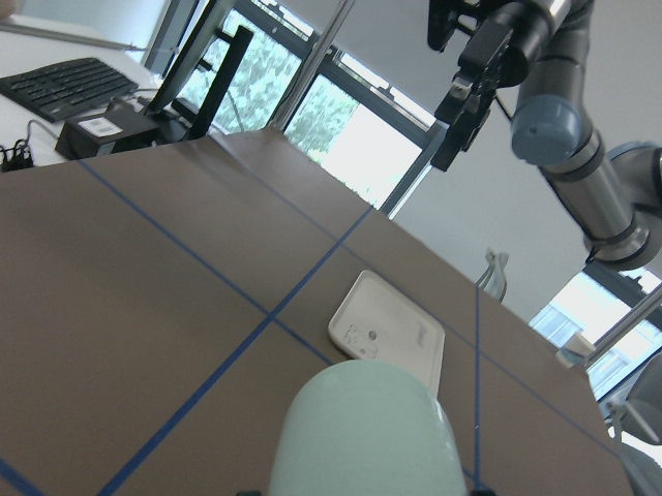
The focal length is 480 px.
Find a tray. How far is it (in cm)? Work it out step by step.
Location: (388, 336)
Edges: (341, 302), (441, 365)
Size in pixels = sqrt((441 - 341)^2 + (365 - 302)^2) = 118 px
Physical size ≈ 23.4 cm
Distance = focal length * physical size / size in pixels = 480 * 23.4 / 118 = 95.2 cm
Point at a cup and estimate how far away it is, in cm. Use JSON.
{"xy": [362, 434], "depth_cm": 14.9}
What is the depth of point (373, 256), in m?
1.170
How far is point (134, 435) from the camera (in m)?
0.467
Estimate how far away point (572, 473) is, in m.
0.905
